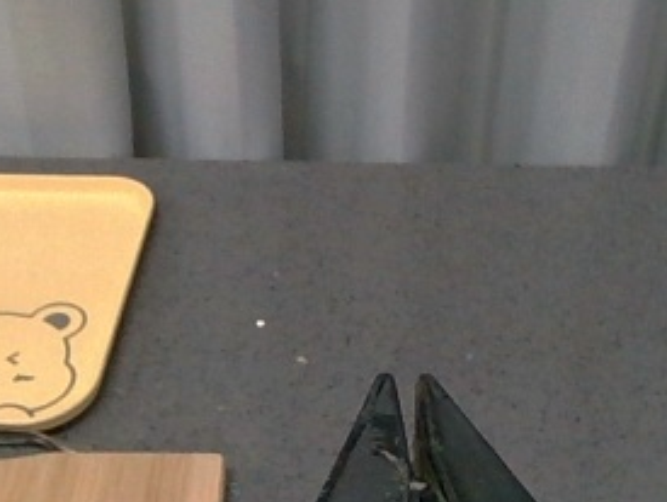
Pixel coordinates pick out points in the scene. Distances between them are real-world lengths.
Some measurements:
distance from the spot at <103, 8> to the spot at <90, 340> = 9.4 inches
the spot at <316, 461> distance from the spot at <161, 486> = 3.0 inches
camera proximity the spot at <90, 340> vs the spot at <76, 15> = the spot at <90, 340>
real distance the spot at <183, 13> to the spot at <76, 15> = 2.8 inches
